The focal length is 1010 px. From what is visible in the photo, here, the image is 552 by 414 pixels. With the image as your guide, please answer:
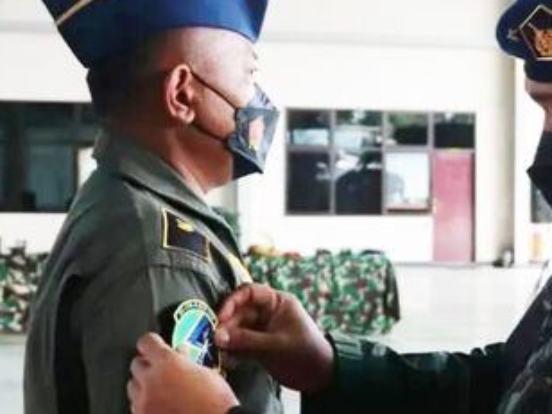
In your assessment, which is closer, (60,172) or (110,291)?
(110,291)

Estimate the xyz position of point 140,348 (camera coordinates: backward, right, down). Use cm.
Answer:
(-106, -14, 15)

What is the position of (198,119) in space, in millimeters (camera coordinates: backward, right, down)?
(-1318, -102, -116)

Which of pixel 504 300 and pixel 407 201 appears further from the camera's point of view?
pixel 407 201

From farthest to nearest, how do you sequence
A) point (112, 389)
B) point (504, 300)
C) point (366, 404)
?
point (504, 300)
point (366, 404)
point (112, 389)

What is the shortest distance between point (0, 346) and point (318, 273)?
110 inches

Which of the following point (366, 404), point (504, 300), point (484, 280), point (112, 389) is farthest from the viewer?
point (484, 280)

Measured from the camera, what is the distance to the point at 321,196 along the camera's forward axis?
612 inches

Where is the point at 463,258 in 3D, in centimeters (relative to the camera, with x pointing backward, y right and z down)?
(-1594, 295, 81)

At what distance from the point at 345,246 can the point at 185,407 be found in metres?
14.5

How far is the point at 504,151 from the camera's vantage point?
52.3ft

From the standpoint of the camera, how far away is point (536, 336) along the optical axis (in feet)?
4.57

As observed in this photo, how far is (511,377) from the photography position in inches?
58.5

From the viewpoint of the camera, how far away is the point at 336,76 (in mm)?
15438

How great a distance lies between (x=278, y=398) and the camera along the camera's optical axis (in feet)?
4.81

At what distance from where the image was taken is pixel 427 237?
15.8 m

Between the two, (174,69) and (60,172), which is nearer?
(174,69)

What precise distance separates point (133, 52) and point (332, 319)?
796cm

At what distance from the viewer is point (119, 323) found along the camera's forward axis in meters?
1.10

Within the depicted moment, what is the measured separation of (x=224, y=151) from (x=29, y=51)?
554 inches

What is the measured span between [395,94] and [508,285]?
3.93 meters

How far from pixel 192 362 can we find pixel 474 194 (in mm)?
15169

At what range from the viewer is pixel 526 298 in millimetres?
11708
